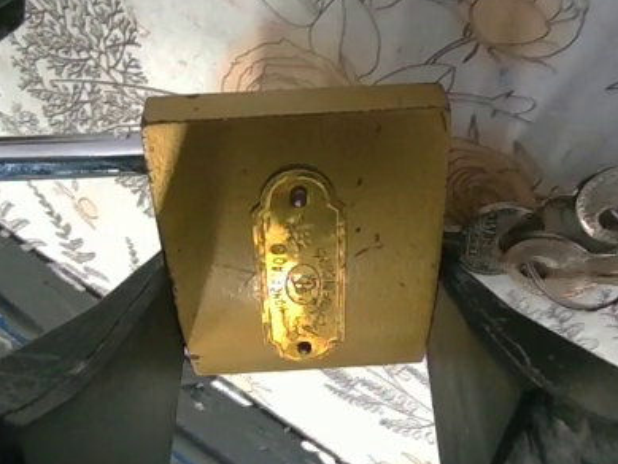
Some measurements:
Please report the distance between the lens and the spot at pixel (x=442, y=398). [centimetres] 12.6
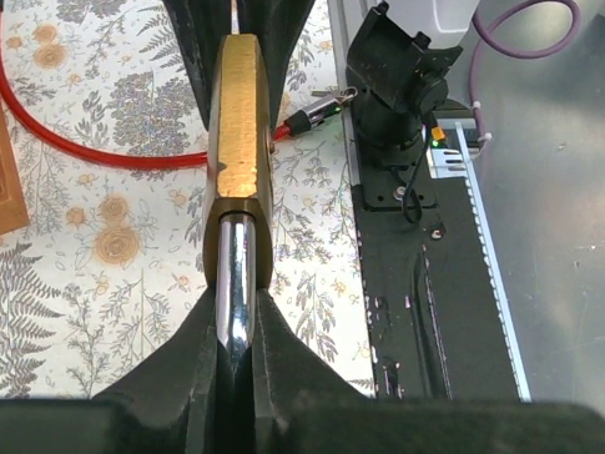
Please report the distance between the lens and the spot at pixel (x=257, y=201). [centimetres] 11.1
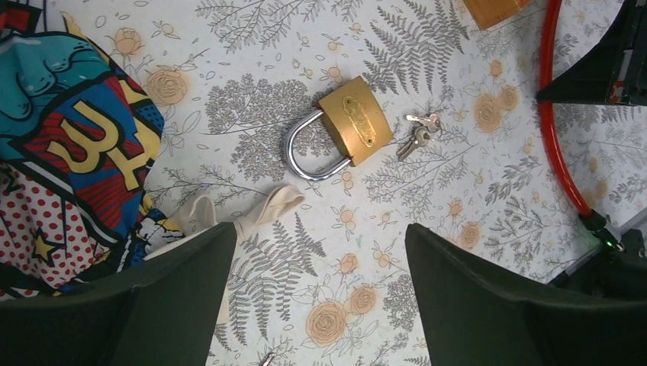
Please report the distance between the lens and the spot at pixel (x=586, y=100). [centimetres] 35.6
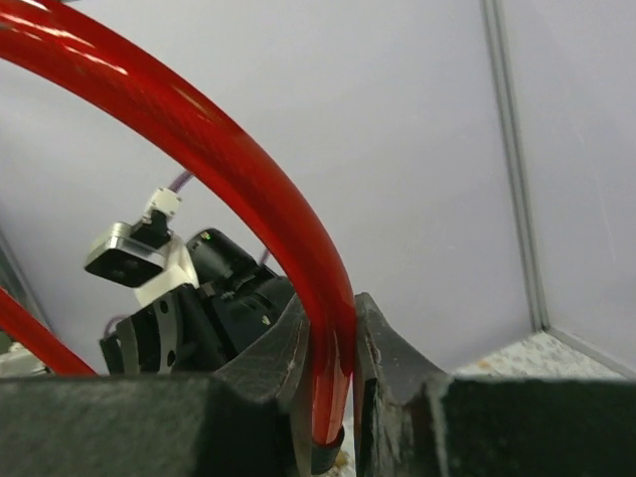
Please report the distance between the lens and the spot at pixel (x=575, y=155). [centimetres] 81.5
